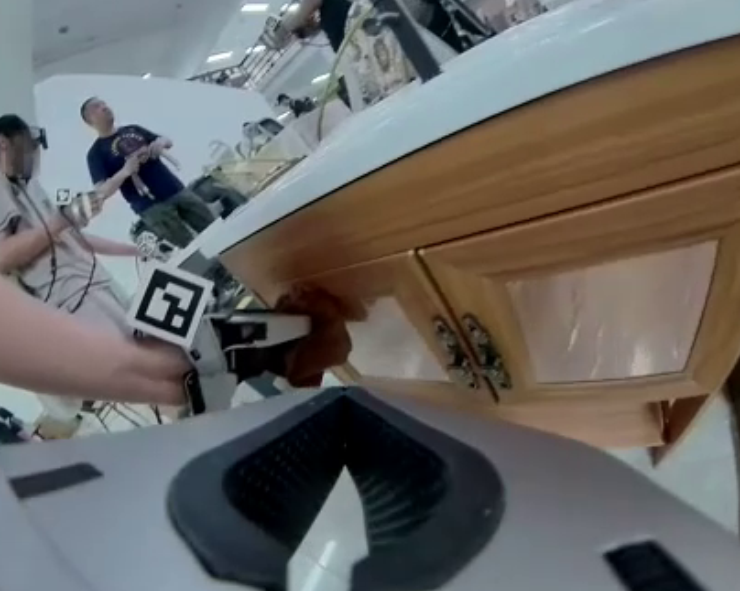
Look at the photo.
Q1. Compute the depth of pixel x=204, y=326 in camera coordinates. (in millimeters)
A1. 233 millimeters

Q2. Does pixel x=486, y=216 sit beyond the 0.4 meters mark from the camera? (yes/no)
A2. no

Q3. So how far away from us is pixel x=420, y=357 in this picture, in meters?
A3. 0.360 meters

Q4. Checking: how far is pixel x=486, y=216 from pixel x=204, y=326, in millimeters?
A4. 254 millimeters

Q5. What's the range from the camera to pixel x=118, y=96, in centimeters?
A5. 242.6 centimeters

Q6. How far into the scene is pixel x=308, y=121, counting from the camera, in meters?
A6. 1.373 meters

